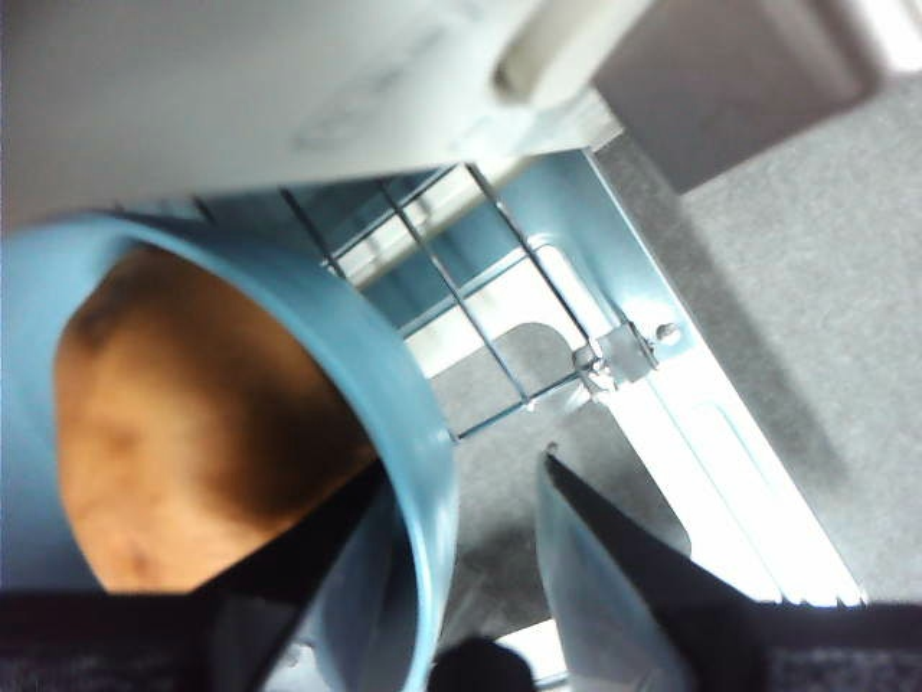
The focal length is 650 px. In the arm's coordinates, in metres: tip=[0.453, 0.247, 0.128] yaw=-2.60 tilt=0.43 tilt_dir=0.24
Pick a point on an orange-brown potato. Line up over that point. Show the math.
Orange-brown potato: pixel (189, 418)
Going straight down, the gripper lands at: (471, 469)
Gap right in the picture ~ -0.039 m
Gap up in the picture ~ 0.017 m
Picture right, in the arm's axes = (cos(yaw), sin(yaw)) = (cos(-2.60), sin(-2.60)) = (-0.857, -0.516)
Picture up, in the arm's axes = (-sin(yaw), cos(yaw)) = (0.516, -0.857)
Move = gap right * picture right + gap up * picture up = -0.039 * (-0.857, -0.516) + 0.017 * (0.516, -0.857) = (0.042, 0.006) m
Goal = tip + move = (0.453, 0.247) + (0.042, 0.006) = (0.495, 0.253) m
Length of the move = sqrt(0.042**2 + 0.006**2) = 0.042 m
Already lined up (within 0.02 m)? 0.042 >= 0.02, so no
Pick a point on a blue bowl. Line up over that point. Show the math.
Blue bowl: pixel (391, 418)
Going straight down, the gripper lands at: (471, 469)
Gap right in the picture ~ -0.003 m
Gap up in the picture ~ 0.020 m
Picture right, in the arm's axes = (cos(yaw), sin(yaw)) = (cos(-2.60), sin(-2.60)) = (-0.857, -0.516)
Picture up, in the arm's axes = (-sin(yaw), cos(yaw)) = (0.516, -0.857)
Move = gap right * picture right + gap up * picture up = -0.003 * (-0.857, -0.516) + 0.020 * (0.516, -0.857) = (0.013, -0.016) m
Goal = tip + move = (0.453, 0.247) + (0.013, -0.016) = (0.466, 0.231) m
Length of the move = sqrt(0.013**2 + (-0.016)**2) = 0.021 m
Already lined up (within 0.02 m)? 0.021 >= 0.02, so no
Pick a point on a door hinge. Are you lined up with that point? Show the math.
Door hinge: pixel (620, 353)
Going straight down, the gripper lands at: (471, 469)
Gap right in the picture ~ 0.018 m
Gap up in the picture ~ 0.012 m
Picture right, in the arm's axes = (cos(yaw), sin(yaw)) = (cos(-2.60), sin(-2.60)) = (-0.857, -0.516)
Picture up, in the arm's axes = (-sin(yaw), cos(yaw)) = (0.516, -0.857)
Move = gap right * picture right + gap up * picture up = 0.018 * (-0.857, -0.516) + 0.012 * (0.516, -0.857) = (-0.009, -0.020) m
Goal = tip + move = (0.453, 0.247) + (-0.009, -0.020) = (0.444, 0.227) m
Length of the move = sqrt((-0.009)**2 + (-0.020)**2) = 0.022 m
Lined up (within 0.02 m)? 0.022 >= 0.02, so no
